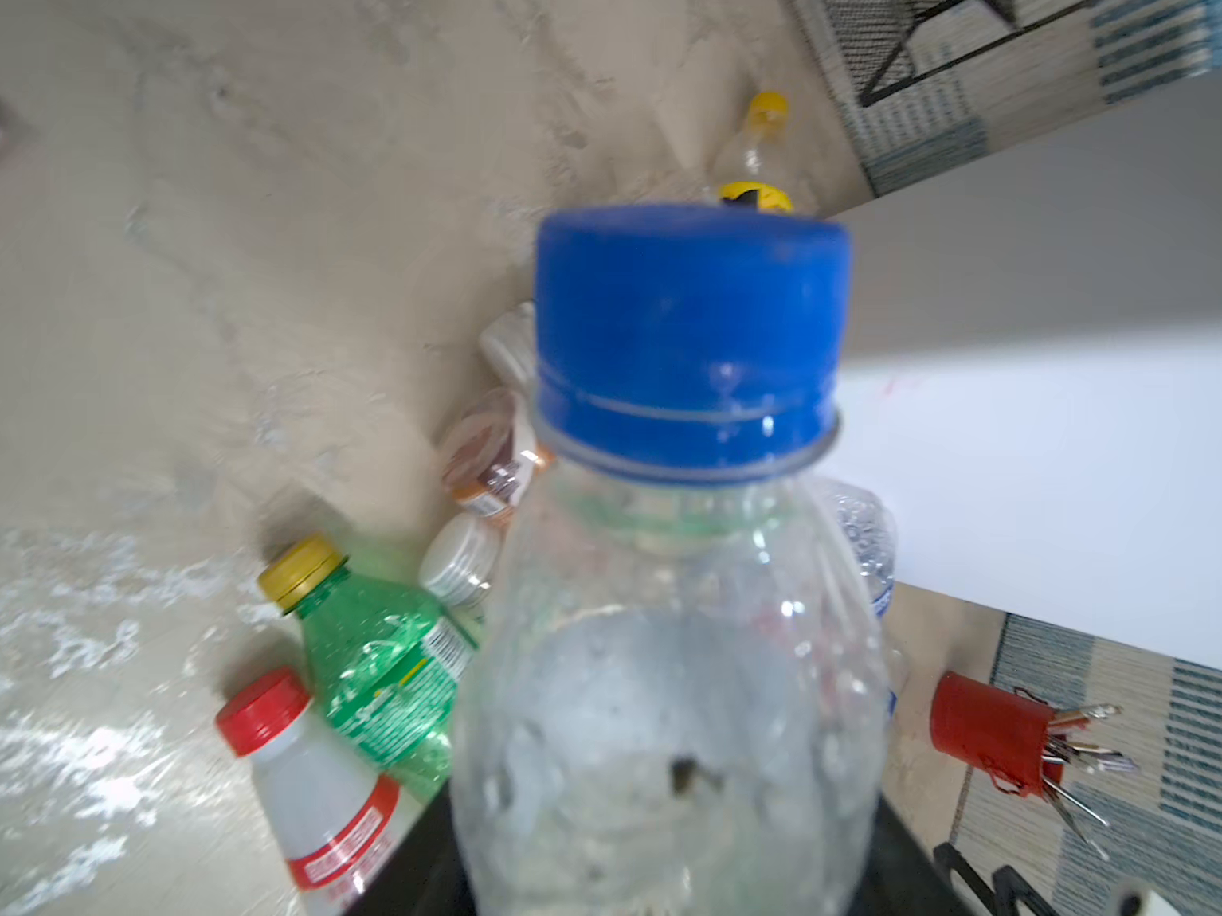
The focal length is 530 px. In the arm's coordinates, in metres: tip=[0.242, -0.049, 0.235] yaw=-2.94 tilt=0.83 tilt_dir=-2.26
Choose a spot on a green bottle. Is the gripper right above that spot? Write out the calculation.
Green bottle: pixel (382, 669)
Where the gripper would land: (355, 548)
Offset right in the picture ~ 0.000 m
Offset up in the picture ~ -0.041 m
Picture right, in the arm's axes = (cos(yaw), sin(yaw)) = (cos(-2.94), sin(-2.94)) = (-0.980, -0.200)
Picture up, in the arm's axes = (-sin(yaw), cos(yaw)) = (0.200, -0.980)
Move = offset right * picture right + offset up * picture up = 0.000 * (-0.980, -0.200) + (-0.041) * (0.200, -0.980) = (-0.008, 0.040) m
Goal = tip + move = (0.242, -0.049) + (-0.008, 0.040) = (0.234, -0.009) m
Distance to move = sqrt((-0.008)**2 + 0.040**2) = 0.041 m
Lined up (within 0.02 m)? 0.041 >= 0.02, so no
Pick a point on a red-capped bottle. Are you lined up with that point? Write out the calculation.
Red-capped bottle: pixel (316, 800)
Where the gripper would land: (355, 548)
Offset right in the picture ~ -0.022 m
Offset up in the picture ~ -0.091 m
Picture right, in the arm's axes = (cos(yaw), sin(yaw)) = (cos(-2.94), sin(-2.94)) = (-0.980, -0.200)
Picture up, in the arm's axes = (-sin(yaw), cos(yaw)) = (0.200, -0.980)
Move = offset right * picture right + offset up * picture up = -0.022 * (-0.980, -0.200) + (-0.091) * (0.200, -0.980) = (0.003, 0.094) m
Goal = tip + move = (0.242, -0.049) + (0.003, 0.094) = (0.245, 0.045) m
Distance to move = sqrt(0.003**2 + 0.094**2) = 0.094 m
Lined up (within 0.02 m)? 0.094 >= 0.02, so no
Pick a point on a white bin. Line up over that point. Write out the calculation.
White bin: pixel (1119, 381)
Where the gripper would land: (355, 548)
Offset right in the picture ~ 0.243 m
Offset up in the picture ~ 0.072 m
Picture right, in the arm's axes = (cos(yaw), sin(yaw)) = (cos(-2.94), sin(-2.94)) = (-0.980, -0.200)
Picture up, in the arm's axes = (-sin(yaw), cos(yaw)) = (0.200, -0.980)
Move = offset right * picture right + offset up * picture up = 0.243 * (-0.980, -0.200) + 0.072 * (0.200, -0.980) = (-0.224, -0.119) m
Goal = tip + move = (0.242, -0.049) + (-0.224, -0.119) = (0.018, -0.168) m
Distance to move = sqrt((-0.224)**2 + (-0.119)**2) = 0.254 m
Lined up before the move (within 0.02 m)? 0.254 >= 0.02, so no
